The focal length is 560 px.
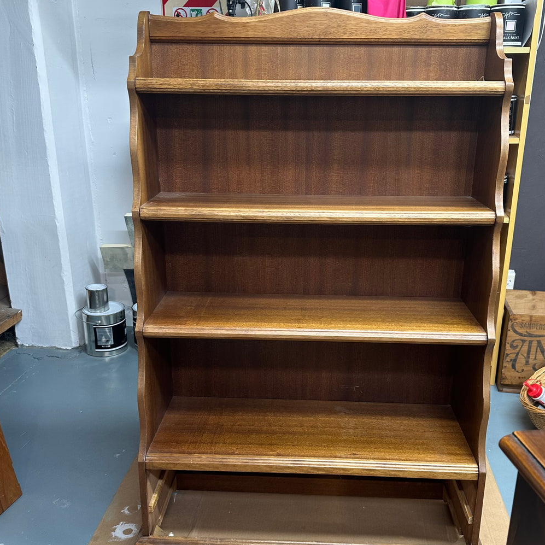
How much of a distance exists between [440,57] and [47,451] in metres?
2.12

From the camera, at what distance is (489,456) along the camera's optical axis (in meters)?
2.29

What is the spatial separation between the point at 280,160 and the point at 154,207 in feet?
1.49

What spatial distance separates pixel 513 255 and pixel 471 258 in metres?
1.48

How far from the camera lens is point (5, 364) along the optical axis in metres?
3.12

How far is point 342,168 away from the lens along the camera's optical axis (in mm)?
1810

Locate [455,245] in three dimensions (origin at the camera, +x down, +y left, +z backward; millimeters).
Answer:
(-87, -598, -1827)

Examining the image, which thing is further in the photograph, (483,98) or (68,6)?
(68,6)

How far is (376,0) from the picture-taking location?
2.40 m

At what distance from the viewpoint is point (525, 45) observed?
96.0 inches

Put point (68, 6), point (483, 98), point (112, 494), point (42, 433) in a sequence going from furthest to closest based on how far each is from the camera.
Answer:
point (68, 6) > point (42, 433) > point (112, 494) > point (483, 98)

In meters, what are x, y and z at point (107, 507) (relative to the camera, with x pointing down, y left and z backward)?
(0.85, 0.60, -2.04)

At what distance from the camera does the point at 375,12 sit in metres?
2.41

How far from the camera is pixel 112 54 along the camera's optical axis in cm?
316

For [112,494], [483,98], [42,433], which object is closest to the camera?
[483,98]

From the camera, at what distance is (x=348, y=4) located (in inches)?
96.4

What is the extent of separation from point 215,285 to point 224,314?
0.69 ft

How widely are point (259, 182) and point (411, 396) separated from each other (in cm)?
93

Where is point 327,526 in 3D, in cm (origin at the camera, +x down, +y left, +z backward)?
(87, -19, -190)

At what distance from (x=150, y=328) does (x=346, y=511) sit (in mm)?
984

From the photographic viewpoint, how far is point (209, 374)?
204 cm

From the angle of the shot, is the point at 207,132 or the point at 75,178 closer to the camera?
the point at 207,132

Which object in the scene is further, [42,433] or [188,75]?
[42,433]
